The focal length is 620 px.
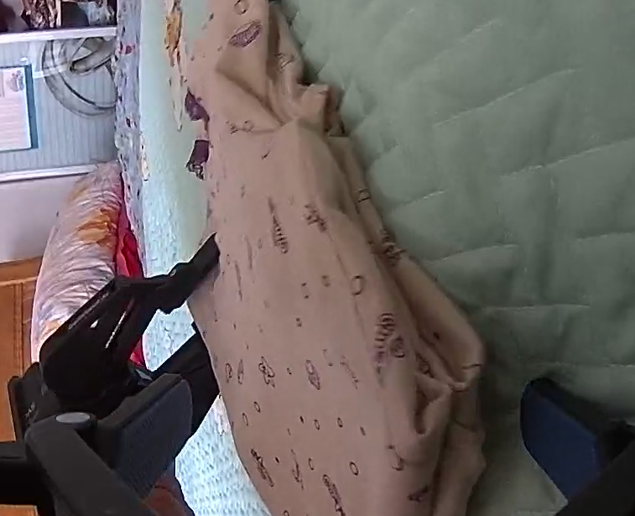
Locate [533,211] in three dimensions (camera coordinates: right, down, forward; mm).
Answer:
(42, -9, 116)

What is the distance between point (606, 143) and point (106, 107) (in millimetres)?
2766

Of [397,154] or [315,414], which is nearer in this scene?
[397,154]

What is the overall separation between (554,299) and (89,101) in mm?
2741

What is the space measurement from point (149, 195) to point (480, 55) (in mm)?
908

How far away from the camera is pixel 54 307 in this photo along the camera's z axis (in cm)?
141.1

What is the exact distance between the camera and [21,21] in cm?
228.7

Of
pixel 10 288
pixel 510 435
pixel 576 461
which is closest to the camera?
pixel 576 461

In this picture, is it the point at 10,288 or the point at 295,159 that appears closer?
the point at 295,159

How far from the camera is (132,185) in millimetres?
1434

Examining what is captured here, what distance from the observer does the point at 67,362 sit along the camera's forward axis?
344 mm

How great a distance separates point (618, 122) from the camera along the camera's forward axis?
0.296 ft

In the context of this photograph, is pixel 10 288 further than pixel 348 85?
Yes

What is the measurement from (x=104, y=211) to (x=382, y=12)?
1641 mm

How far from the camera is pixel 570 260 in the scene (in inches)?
4.29

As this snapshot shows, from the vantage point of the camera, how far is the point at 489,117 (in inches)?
4.89

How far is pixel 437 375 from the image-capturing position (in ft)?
0.468

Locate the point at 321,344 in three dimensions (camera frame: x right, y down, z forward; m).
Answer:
(0.001, 0.025, 0.180)

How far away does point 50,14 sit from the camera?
229.6 centimetres

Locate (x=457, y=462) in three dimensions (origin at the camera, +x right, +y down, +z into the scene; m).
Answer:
(0.034, 0.051, 0.147)

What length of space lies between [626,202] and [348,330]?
85 millimetres

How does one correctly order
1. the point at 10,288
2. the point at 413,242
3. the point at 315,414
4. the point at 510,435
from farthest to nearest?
the point at 10,288 → the point at 315,414 → the point at 413,242 → the point at 510,435

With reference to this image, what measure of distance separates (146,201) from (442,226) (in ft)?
3.147
